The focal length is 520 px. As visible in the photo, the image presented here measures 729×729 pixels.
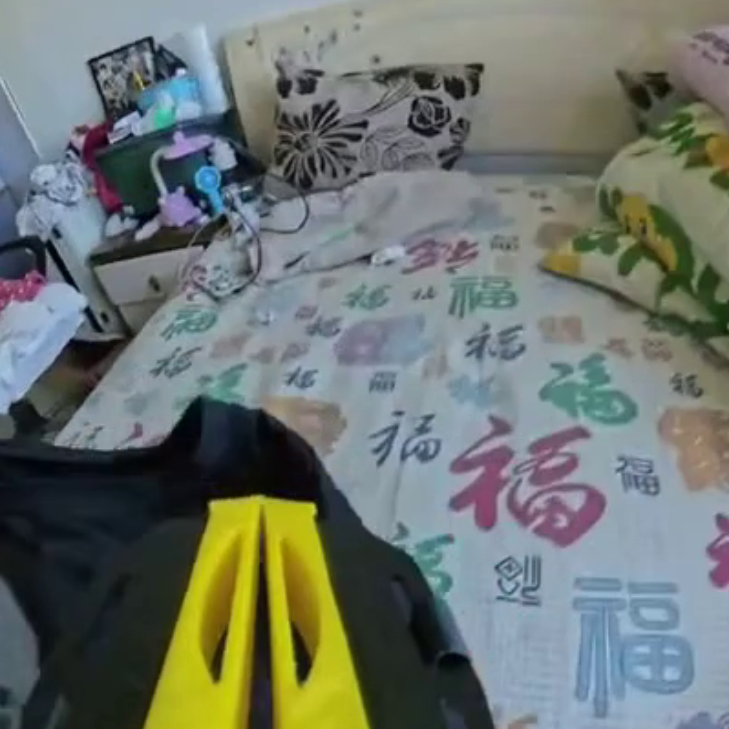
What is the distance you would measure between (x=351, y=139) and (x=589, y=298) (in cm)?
92.1

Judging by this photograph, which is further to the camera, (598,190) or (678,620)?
(598,190)

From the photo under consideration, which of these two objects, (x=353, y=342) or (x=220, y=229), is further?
(x=220, y=229)

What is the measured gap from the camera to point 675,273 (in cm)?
98.9

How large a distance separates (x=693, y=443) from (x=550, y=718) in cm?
49.5

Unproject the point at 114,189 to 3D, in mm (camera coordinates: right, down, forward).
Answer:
(-951, -754, 1921)

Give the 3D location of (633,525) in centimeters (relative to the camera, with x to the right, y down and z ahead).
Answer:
(36.6, 18.8, 63.1)

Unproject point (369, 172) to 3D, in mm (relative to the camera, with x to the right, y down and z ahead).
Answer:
(31, -604, 1631)

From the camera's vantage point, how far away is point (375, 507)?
71.1 cm

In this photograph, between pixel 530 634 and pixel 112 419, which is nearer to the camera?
pixel 530 634

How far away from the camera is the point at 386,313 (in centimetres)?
114.9

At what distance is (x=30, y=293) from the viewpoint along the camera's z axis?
4.951ft

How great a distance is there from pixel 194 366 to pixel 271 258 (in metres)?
0.45

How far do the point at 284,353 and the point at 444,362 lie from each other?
339mm

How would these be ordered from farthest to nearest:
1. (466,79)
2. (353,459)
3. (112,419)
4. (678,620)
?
(466,79), (112,419), (353,459), (678,620)

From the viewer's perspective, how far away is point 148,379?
3.726ft

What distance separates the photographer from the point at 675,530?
0.61 m

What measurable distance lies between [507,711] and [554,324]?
0.74 meters

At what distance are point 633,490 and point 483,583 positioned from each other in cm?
26.7

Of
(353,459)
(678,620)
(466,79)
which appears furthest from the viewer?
(466,79)

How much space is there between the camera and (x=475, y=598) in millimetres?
576

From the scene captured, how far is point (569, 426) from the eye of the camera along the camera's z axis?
0.79 metres

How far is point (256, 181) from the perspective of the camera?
184.3cm
